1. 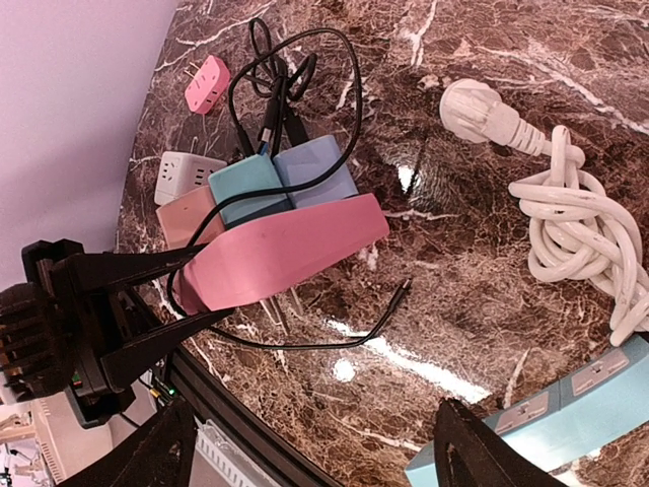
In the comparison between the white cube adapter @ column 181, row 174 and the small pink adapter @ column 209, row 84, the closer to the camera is the white cube adapter.
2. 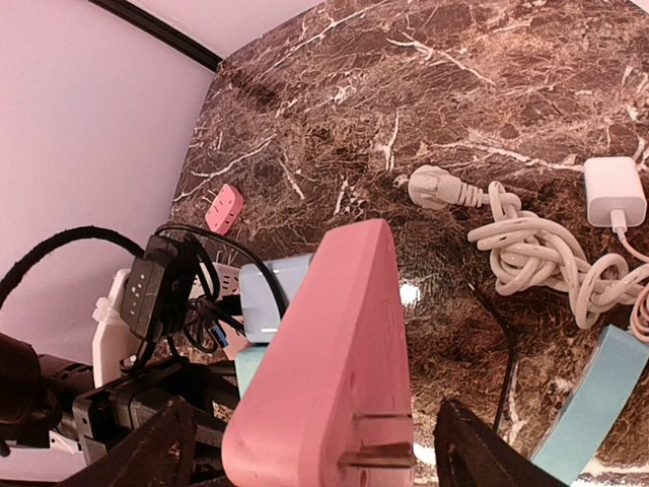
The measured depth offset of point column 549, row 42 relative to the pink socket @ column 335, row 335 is 0.134 metres.
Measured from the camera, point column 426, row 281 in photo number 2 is 0.276 metres away.
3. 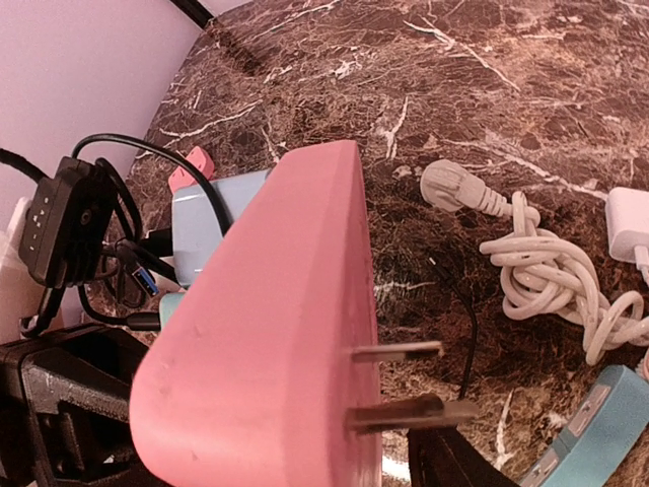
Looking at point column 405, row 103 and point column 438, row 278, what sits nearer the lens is point column 438, row 278.
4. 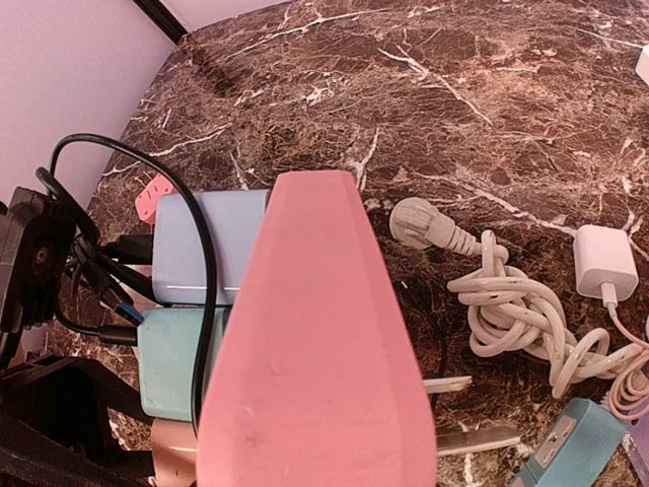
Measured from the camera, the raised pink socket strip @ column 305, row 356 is 0.049 metres away.
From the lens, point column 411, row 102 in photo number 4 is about 0.310 metres away.
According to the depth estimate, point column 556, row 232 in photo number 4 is 0.217 metres from the camera.
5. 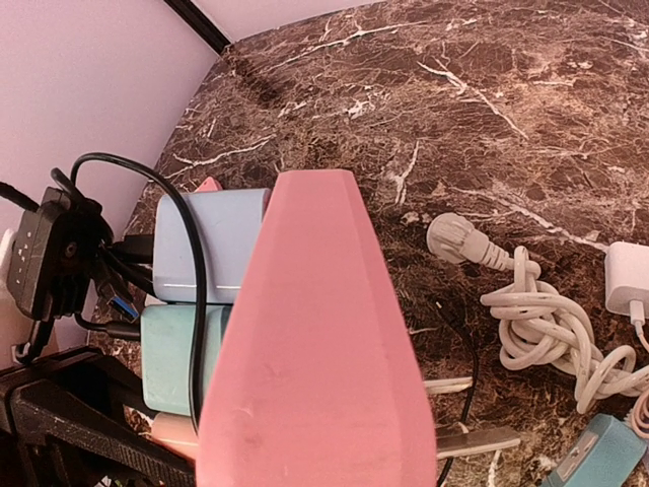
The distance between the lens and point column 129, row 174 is 0.567 metres.
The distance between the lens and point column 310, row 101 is 0.424 metres.
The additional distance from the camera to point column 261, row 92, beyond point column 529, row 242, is 0.263 metres.
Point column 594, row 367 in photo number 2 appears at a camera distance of 0.141 metres.
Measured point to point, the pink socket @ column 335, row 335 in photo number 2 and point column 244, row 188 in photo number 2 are 0.406 metres apart.
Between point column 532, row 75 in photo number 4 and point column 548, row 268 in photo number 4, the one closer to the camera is point column 548, row 268 in photo number 4.
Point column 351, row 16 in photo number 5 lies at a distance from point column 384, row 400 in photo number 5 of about 0.574 metres.
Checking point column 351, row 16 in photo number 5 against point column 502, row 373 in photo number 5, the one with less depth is point column 502, row 373 in photo number 5.
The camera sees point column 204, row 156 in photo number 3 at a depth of 0.407 metres.
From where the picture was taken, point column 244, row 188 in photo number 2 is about 0.483 metres away.
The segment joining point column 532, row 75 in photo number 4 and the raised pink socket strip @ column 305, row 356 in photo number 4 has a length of 0.354 metres.
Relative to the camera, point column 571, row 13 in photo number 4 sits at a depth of 0.267 metres.
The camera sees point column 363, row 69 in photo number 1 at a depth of 0.255 metres.
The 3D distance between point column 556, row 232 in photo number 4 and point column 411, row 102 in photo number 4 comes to 0.181 metres.
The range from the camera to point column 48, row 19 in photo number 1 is 0.365 metres.
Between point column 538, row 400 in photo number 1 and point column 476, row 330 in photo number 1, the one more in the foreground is point column 538, row 400 in photo number 1.
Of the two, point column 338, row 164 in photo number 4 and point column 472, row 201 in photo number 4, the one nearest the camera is point column 472, row 201 in photo number 4.
